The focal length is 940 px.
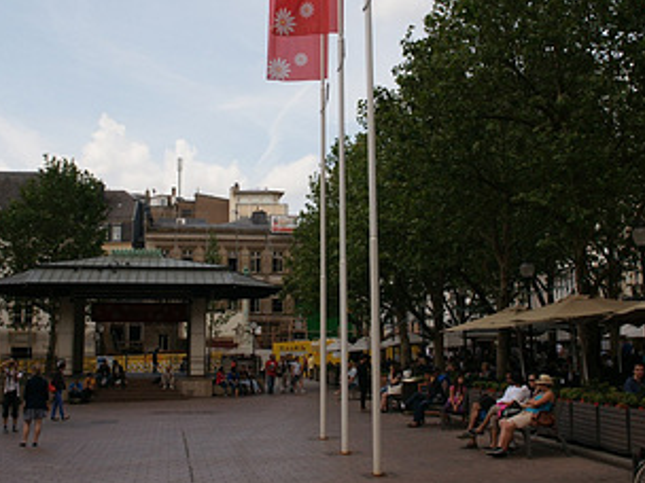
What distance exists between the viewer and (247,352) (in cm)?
6719

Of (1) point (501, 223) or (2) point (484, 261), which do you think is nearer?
(1) point (501, 223)

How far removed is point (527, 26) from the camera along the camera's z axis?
24348 millimetres

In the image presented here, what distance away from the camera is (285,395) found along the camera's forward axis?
44.7 m

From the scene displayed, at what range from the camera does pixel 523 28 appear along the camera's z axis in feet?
80.1

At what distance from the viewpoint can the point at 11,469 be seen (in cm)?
1656

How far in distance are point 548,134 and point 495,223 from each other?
787cm

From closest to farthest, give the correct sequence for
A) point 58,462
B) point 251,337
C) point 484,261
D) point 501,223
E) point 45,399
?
1. point 58,462
2. point 45,399
3. point 501,223
4. point 484,261
5. point 251,337

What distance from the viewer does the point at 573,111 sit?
2379 centimetres

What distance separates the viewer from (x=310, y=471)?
15.3 metres

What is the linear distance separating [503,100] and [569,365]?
12.9 metres

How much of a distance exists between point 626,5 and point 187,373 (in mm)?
27540

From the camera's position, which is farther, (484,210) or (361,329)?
(361,329)

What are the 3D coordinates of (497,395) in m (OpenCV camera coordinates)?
(3.91, 3.41, 21.54)

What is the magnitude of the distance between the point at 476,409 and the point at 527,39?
1021 cm

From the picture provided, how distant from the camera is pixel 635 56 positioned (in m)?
24.5

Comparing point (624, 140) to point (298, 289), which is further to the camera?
point (298, 289)

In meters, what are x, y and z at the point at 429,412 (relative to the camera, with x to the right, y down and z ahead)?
(2.96, 4.70, 26.69)

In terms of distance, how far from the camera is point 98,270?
1675 inches

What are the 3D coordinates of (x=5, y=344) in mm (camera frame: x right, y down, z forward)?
(-26060, 8394, 77477)

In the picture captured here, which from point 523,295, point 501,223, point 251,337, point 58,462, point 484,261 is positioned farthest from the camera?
point 251,337

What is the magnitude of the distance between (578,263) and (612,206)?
1862 millimetres

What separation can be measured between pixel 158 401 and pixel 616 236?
20.9 metres
